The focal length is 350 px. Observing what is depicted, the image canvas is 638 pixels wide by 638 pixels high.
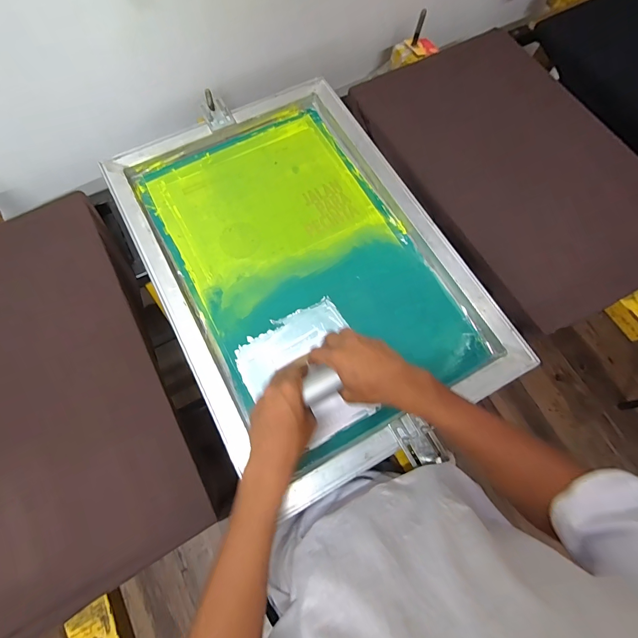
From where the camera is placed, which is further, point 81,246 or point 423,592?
point 81,246

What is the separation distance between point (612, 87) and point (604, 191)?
2.010 ft

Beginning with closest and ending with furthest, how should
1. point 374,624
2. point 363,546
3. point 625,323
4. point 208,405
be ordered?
point 374,624, point 363,546, point 208,405, point 625,323

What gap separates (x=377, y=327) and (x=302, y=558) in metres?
0.34

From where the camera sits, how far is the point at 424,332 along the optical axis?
1.897 feet

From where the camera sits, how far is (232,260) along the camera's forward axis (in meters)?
0.59

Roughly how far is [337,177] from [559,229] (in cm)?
44.8

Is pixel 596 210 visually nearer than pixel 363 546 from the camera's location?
No

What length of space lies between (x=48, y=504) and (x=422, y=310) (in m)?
0.63

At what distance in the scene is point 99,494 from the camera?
468mm

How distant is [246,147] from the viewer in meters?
0.67

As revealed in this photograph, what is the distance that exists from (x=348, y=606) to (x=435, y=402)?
0.629 feet

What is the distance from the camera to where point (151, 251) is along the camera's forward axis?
55.2 centimetres

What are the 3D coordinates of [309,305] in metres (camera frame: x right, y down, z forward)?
(-0.018, -0.024, 0.587)

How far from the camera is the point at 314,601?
310mm

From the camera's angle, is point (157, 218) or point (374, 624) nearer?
point (374, 624)

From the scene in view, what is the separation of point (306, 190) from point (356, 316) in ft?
0.84

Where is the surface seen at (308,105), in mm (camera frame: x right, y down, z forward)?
(-25, -434, 703)

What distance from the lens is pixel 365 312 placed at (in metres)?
0.59

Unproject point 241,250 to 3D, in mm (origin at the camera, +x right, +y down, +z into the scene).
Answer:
(-137, -120, 596)

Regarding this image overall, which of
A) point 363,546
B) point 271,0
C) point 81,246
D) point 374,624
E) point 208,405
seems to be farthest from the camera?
point 271,0

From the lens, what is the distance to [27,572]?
42.4 centimetres

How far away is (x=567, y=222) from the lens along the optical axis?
2.334 feet
